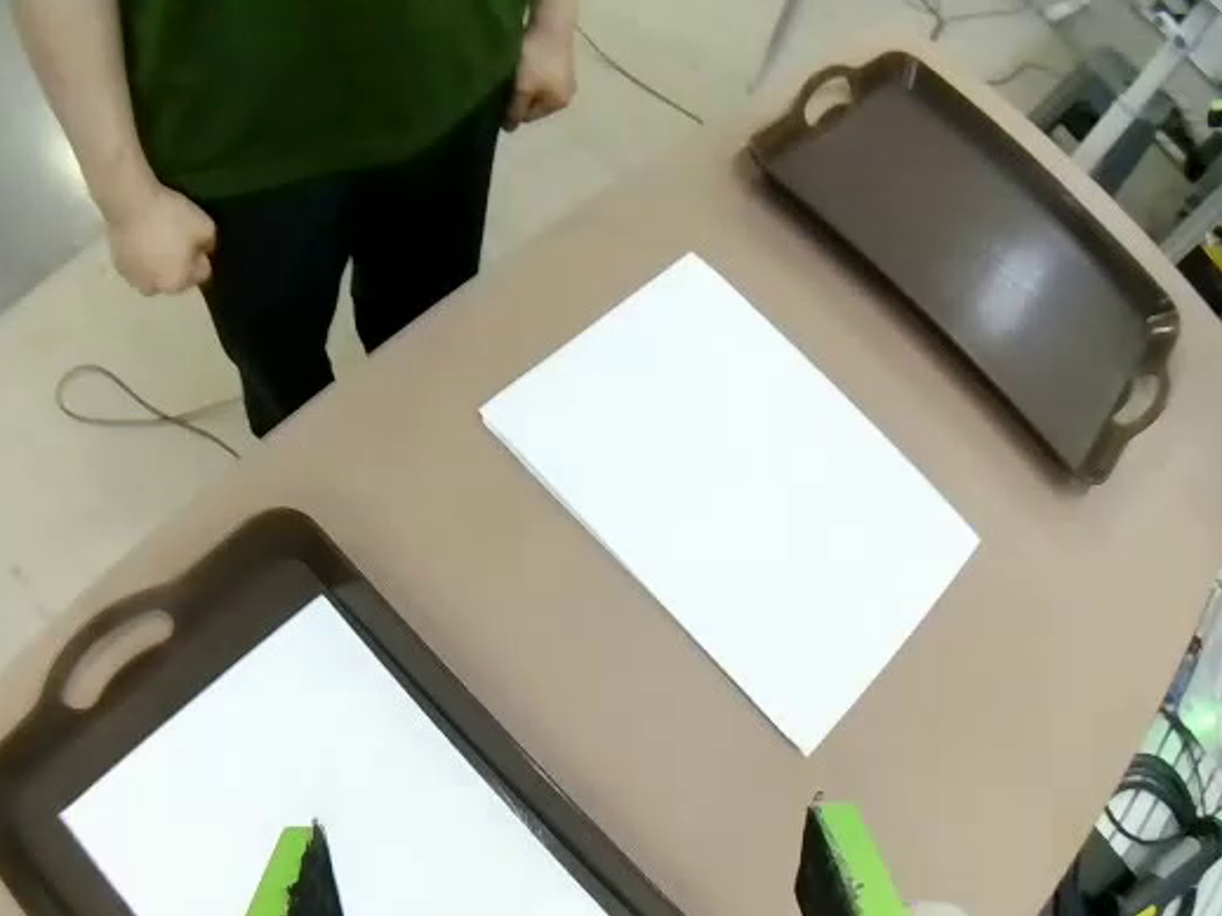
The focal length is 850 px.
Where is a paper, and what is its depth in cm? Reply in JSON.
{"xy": [691, 436], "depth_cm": 55.3}
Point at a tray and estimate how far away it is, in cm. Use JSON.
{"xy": [952, 213], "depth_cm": 63.2}
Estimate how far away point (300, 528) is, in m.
0.49
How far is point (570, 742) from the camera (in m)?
0.49
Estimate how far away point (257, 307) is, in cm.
79.2
